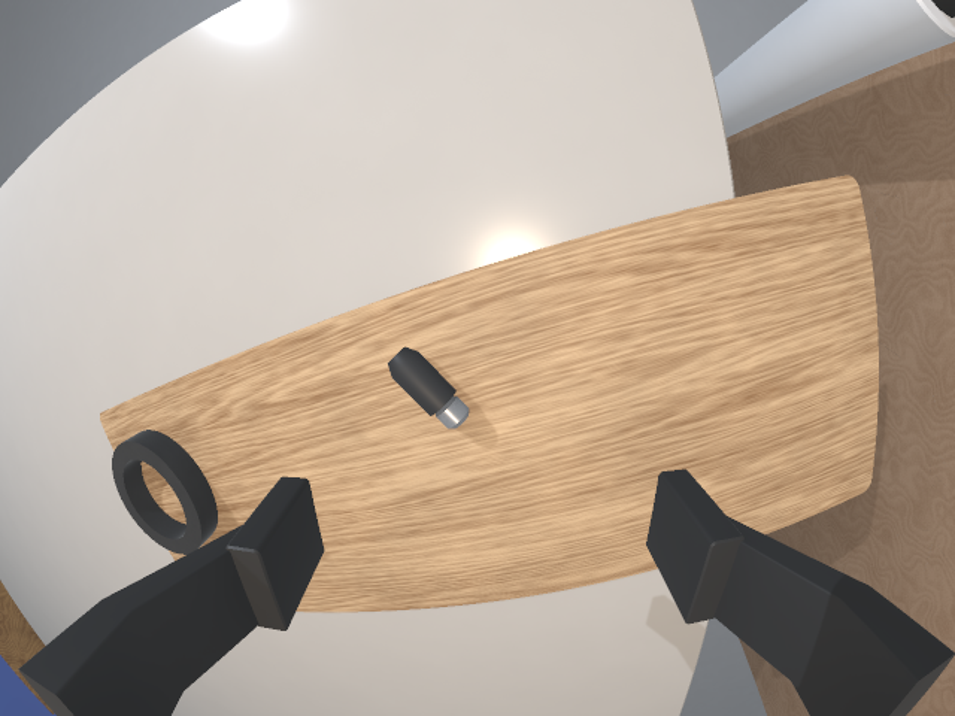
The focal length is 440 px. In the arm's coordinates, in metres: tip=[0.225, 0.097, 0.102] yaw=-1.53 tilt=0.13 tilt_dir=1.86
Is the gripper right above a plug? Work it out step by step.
Plug: pixel (427, 388)
Where the gripper would land: (512, 375)
Offset right in the picture ~ -0.042 m
Offset up in the picture ~ -0.001 m
Picture right, in the arm's axes = (cos(yaw), sin(yaw)) = (cos(-1.53), sin(-1.53)) = (0.041, -0.999)
Picture up, in the arm's axes = (-sin(yaw), cos(yaw)) = (0.999, 0.041)
Move = offset right * picture right + offset up * picture up = -0.042 * (0.041, -0.999) + (-0.001) * (0.999, 0.041) = (-0.003, 0.042) m
Target = tip + move = (0.225, 0.097) + (-0.003, 0.042) = (0.222, 0.139) m
Length of the move = sqrt((-0.003)**2 + 0.042**2) = 0.042 m
Lined up (within 0.02 m)? 0.042 >= 0.02, so no
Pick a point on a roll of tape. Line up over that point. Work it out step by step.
Roll of tape: pixel (179, 479)
Where the gripper would land: (512, 375)
Offset right in the picture ~ -0.239 m
Offset up in the picture ~ -0.080 m
Picture right, in the arm's axes = (cos(yaw), sin(yaw)) = (cos(-1.53), sin(-1.53)) = (0.041, -0.999)
Picture up, in the arm's axes = (-sin(yaw), cos(yaw)) = (0.999, 0.041)
Move = offset right * picture right + offset up * picture up = -0.239 * (0.041, -0.999) + (-0.080) * (0.999, 0.041) = (-0.090, 0.235) m
Target = tip + move = (0.225, 0.097) + (-0.090, 0.235) = (0.135, 0.332) m
Length of the move = sqrt((-0.090)**2 + 0.235**2) = 0.252 m
Lined up already (within 0.02 m)? 0.252 >= 0.02, so no
